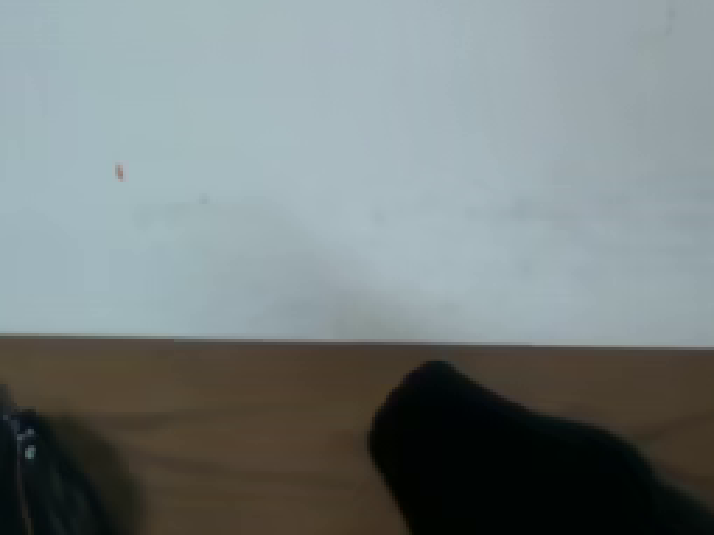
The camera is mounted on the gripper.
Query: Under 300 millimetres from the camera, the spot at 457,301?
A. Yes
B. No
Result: B.
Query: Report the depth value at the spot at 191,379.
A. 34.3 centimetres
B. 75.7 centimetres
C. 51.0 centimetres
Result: B.
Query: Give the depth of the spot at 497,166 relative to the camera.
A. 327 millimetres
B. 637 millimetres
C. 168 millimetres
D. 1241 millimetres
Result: B.
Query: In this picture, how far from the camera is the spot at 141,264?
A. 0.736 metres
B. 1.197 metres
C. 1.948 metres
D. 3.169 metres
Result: A.
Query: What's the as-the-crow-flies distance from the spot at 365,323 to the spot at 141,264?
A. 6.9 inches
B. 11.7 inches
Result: A.
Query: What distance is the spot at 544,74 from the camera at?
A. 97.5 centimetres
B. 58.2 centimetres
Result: B.
